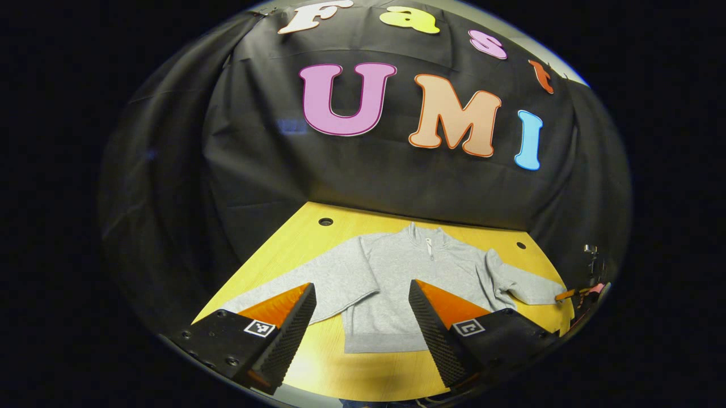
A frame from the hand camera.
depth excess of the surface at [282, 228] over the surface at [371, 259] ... 9.4 cm
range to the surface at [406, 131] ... 50.7 cm
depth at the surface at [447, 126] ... 47.5 cm
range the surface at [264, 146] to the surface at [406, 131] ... 50.4 cm
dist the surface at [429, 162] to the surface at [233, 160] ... 71.4 cm
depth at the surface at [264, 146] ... 56.6 cm
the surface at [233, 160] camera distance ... 54.7 cm
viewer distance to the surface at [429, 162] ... 54.9 cm
